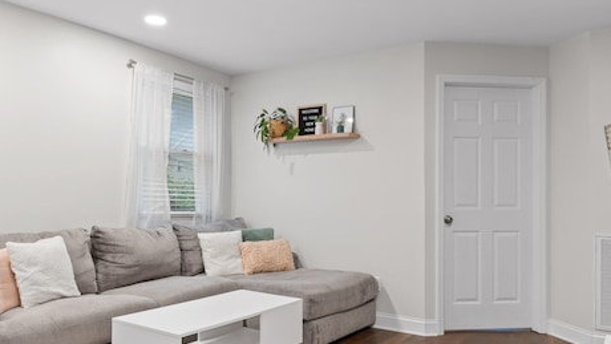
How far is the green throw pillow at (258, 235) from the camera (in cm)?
460.9
